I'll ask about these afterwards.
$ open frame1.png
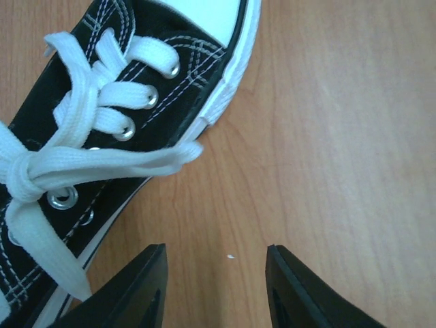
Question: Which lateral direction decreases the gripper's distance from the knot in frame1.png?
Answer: left

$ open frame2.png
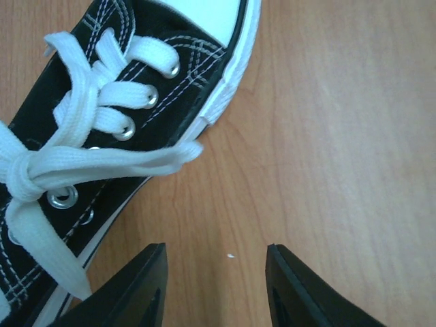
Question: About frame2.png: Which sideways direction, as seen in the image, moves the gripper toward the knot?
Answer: left

